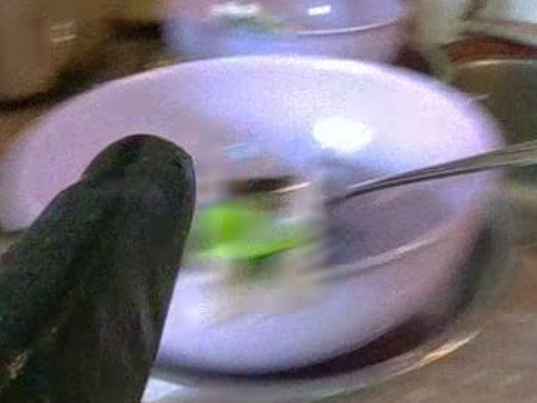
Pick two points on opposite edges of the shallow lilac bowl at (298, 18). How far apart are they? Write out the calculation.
Physical size ≈ 13.3 cm
Endpoints: (165, 16), (407, 20)
Size in the image = sqrt((407 - 165)^2 + (20 - 16)^2) = 242 px
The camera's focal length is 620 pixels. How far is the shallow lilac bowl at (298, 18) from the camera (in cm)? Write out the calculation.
Distance = focal length * physical size / size in the image = 620 * 13.3 / 242 = 34.1 cm
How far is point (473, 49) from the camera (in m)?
0.533
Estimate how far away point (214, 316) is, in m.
0.148
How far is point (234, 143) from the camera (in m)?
0.262
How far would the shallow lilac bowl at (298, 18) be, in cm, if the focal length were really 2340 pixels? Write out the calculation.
Distance = focal length * physical size / size in the image = 2340 * 13.3 / 242 = 128.6 cm
